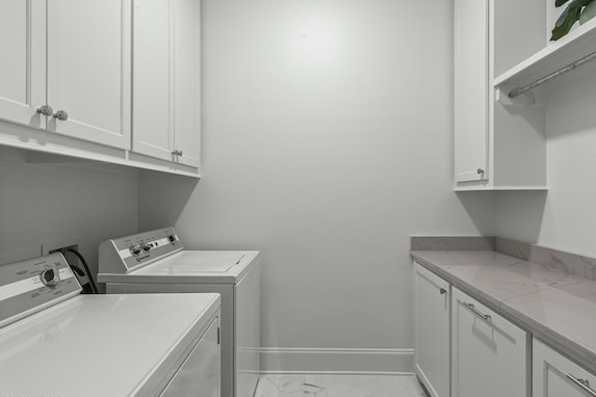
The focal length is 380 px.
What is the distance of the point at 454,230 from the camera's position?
252 cm

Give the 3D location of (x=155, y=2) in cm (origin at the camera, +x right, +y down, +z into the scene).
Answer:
(-65, -89, 177)

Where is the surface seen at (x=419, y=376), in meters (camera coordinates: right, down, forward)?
(0.74, 1.09, 2.32)

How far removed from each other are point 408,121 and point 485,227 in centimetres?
87

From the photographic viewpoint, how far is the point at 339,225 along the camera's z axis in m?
2.54

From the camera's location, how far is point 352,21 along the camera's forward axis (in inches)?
99.5

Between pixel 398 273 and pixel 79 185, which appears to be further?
pixel 398 273

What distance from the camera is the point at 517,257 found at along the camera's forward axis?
2211 mm

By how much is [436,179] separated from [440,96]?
547 millimetres

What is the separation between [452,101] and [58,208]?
2318 millimetres

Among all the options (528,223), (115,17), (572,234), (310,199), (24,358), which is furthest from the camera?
(310,199)

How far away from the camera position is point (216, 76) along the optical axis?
256cm

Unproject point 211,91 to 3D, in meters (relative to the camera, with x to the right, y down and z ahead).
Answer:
(-0.57, -0.71, 2.56)

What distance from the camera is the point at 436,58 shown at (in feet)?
8.22

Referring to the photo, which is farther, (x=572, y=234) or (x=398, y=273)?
(x=398, y=273)

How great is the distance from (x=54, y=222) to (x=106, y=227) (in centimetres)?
46

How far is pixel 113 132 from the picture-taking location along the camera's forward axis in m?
1.40

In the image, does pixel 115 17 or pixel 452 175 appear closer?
pixel 115 17

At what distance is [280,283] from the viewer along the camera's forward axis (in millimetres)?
2556

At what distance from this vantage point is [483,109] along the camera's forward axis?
6.82 ft

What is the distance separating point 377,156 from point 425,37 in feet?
2.75

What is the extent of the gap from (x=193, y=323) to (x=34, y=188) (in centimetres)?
94

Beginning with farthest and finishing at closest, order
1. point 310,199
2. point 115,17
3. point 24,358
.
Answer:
1. point 310,199
2. point 115,17
3. point 24,358
